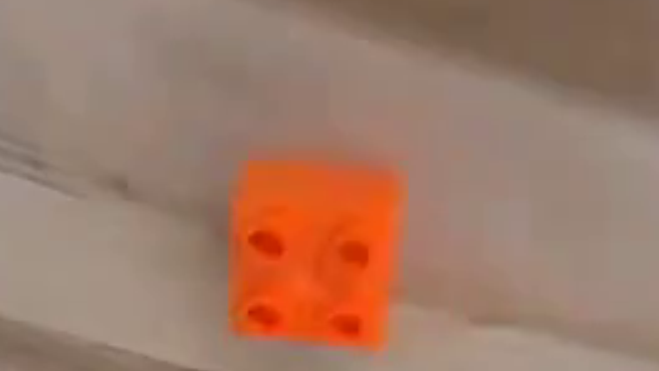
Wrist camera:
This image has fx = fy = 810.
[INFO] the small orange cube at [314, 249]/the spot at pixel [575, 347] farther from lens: spot at pixel [575, 347]
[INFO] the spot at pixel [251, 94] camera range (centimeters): 15.9
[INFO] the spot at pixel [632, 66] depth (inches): 5.9
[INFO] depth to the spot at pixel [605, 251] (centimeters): 16.4
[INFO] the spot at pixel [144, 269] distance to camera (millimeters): 176
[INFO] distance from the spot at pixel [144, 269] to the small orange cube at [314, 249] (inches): 1.9
